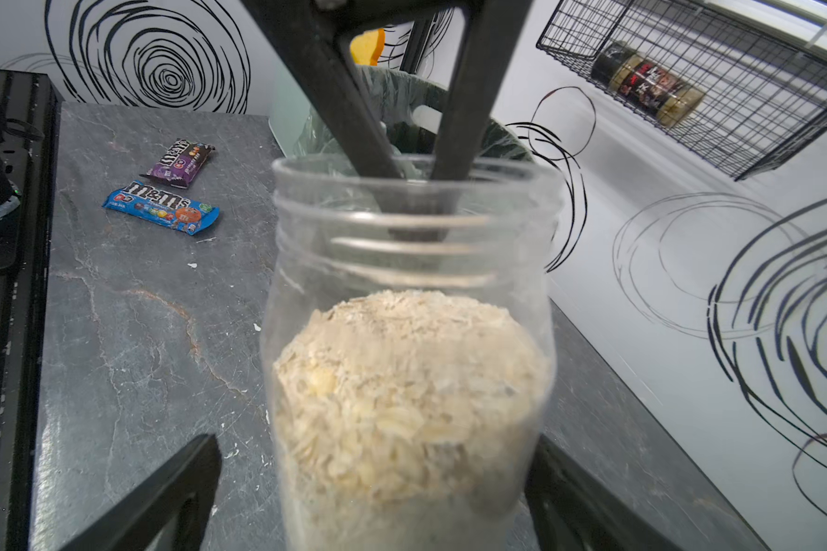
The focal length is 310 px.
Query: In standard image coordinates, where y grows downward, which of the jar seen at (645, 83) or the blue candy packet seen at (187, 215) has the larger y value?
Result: the blue candy packet
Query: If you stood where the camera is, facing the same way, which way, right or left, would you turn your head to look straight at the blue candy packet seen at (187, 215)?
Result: left
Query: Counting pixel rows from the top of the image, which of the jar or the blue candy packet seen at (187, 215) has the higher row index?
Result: the blue candy packet
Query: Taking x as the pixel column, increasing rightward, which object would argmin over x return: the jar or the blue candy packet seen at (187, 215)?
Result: the blue candy packet
